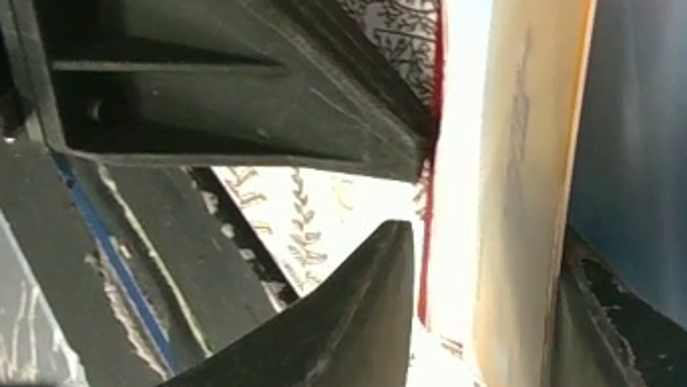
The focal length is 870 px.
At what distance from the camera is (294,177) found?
24.2cm

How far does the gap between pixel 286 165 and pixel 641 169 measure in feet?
0.261

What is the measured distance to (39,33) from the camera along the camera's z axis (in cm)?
18.5

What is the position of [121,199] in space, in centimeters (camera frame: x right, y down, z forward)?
(-7.8, 0.1, 32.8)

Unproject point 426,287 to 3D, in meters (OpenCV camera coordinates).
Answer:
(0.020, 0.022, 0.203)

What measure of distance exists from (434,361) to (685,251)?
0.075m

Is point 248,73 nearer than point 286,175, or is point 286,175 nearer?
point 248,73

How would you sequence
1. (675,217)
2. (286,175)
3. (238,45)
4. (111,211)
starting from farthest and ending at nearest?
(111,211), (286,175), (238,45), (675,217)

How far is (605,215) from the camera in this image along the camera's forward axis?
16.3 cm

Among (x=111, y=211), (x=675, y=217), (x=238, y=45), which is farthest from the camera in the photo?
(x=111, y=211)

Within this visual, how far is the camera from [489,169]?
0.166m

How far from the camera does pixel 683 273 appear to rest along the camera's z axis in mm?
150

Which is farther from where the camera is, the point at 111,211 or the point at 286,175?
the point at 111,211

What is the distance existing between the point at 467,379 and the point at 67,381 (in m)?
0.226

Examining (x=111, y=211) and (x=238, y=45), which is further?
(x=111, y=211)

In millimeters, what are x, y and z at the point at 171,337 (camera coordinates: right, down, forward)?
(-55, 47, 304)

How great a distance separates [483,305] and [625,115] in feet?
0.156

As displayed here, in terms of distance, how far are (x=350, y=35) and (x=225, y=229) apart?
0.334ft

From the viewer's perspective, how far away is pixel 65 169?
35.2 centimetres

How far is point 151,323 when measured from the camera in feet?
1.026

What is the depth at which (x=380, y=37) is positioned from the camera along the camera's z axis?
0.676 feet

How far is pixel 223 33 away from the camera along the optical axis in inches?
7.35

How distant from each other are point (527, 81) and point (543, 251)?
0.100 feet
